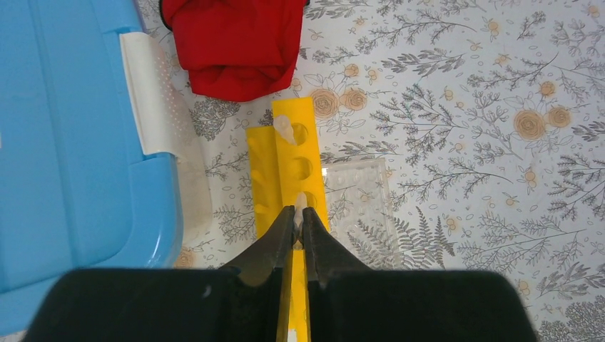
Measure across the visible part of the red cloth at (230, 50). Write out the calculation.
True span: about 14.0 cm
Endpoints: (177, 50), (297, 50)
Span in pixels = 297 - 177 = 120 px
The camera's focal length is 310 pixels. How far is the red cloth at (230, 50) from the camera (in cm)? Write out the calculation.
Distance = focal length * true span / span in pixels = 310 * 14.0 / 120 = 36.2 cm
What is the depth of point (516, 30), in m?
0.40
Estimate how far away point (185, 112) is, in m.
0.36
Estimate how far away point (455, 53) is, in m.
0.40
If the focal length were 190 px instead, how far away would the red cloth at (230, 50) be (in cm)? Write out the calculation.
Distance = focal length * true span / span in pixels = 190 * 14.0 / 120 = 22.2 cm
